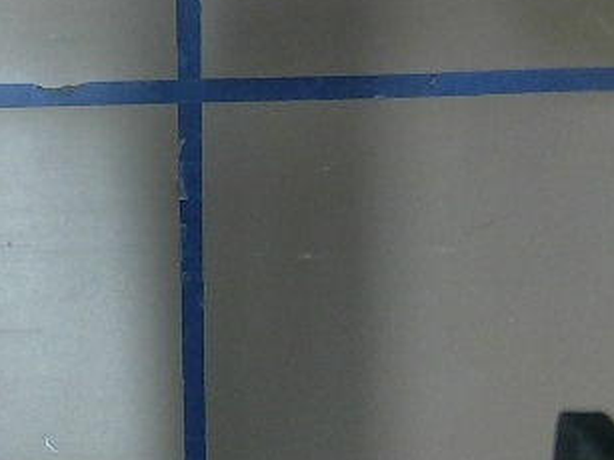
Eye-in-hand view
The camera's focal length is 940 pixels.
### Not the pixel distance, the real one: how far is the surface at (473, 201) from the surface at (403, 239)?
3.4 cm

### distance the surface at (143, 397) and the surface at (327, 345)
8.6 cm

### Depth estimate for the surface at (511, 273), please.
42.5 cm

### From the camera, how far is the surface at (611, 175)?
41.8 cm

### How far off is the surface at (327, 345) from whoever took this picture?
42.3 cm

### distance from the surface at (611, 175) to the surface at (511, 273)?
5.9 cm

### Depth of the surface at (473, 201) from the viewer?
41.2 cm

